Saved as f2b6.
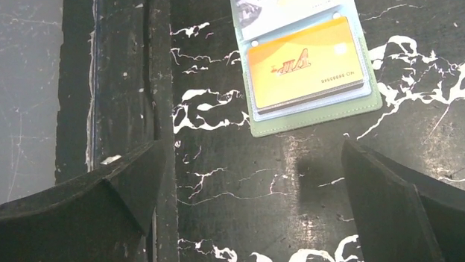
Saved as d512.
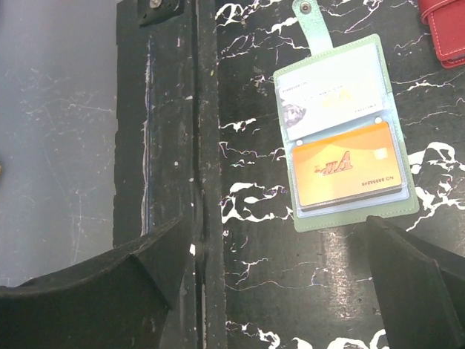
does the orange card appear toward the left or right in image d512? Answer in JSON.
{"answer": "right"}
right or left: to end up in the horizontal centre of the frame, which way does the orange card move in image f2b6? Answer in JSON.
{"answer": "left"}
